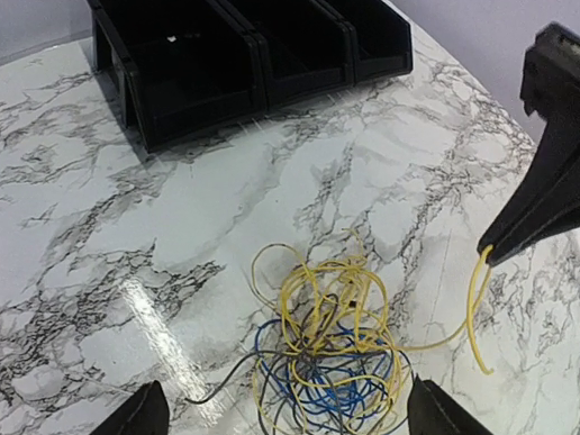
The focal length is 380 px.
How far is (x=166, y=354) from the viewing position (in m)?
0.243

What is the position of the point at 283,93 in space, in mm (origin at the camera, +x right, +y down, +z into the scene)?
(-6, -119, 352)

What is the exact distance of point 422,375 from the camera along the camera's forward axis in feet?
0.950

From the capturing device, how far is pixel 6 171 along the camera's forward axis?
264 mm

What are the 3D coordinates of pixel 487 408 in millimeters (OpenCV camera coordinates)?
(183, 178, 290)

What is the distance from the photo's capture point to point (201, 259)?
11.25 inches

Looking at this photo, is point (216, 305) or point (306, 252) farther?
point (306, 252)

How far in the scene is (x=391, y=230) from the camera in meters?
0.355

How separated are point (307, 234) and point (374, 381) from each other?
13.5 centimetres

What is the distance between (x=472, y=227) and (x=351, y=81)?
8.38 inches

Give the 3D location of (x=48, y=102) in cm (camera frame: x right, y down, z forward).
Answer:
(-23.7, -11.1, 31.0)

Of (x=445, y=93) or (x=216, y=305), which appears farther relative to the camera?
(x=445, y=93)

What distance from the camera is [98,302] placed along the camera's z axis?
0.244m

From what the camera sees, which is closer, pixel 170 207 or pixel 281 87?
pixel 170 207

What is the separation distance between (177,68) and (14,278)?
0.268 metres

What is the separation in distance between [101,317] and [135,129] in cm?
17.4

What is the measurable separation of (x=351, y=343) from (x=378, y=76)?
0.308 metres

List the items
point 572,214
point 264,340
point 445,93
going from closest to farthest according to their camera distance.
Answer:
1. point 572,214
2. point 264,340
3. point 445,93

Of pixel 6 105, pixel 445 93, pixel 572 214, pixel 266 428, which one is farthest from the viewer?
pixel 445 93

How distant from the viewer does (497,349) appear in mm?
324

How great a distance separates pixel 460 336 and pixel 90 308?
315 millimetres

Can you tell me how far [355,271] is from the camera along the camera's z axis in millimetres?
320

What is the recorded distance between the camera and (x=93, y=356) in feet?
0.740
